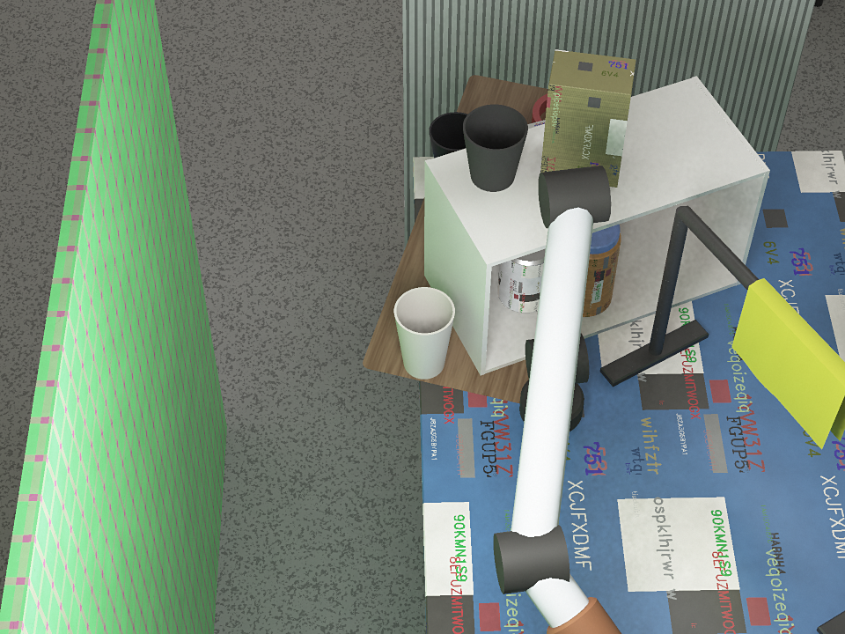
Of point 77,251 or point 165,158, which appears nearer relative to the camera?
point 77,251

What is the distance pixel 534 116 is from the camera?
7.731 ft

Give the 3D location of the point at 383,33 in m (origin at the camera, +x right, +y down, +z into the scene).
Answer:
(-0.090, -0.655, 3.587)

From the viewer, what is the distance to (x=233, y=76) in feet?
11.47

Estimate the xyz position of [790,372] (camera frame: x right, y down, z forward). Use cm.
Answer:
(42.4, 6.3, 179.2)

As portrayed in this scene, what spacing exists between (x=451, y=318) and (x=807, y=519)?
518mm

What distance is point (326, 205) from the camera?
325.8cm

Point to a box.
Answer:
(587, 112)

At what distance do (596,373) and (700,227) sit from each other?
12.40 inches

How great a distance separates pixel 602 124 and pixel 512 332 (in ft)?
1.16

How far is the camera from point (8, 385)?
297.1 cm

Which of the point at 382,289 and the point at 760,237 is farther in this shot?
the point at 382,289

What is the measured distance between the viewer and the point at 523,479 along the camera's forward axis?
64.39 inches

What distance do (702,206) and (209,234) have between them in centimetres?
130.5

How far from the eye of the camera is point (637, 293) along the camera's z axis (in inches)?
85.33

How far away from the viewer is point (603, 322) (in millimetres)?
2136

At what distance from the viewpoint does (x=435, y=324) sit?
2.08 meters

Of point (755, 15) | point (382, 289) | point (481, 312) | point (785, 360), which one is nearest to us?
point (785, 360)
